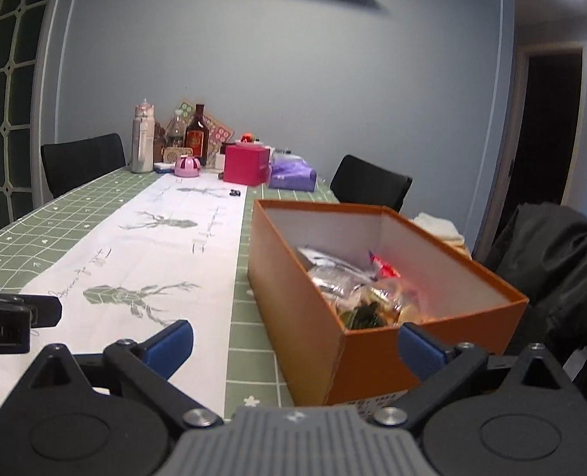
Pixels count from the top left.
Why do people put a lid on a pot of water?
To make it boil faster
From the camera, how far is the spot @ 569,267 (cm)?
50.2 cm
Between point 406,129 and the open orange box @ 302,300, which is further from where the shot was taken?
Point 406,129
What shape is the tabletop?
A long rectangle
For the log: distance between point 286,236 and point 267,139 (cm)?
89.3 cm
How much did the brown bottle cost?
Can't tell from a photo
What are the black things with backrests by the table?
Chairs
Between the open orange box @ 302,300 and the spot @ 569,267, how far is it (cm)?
63.4 cm
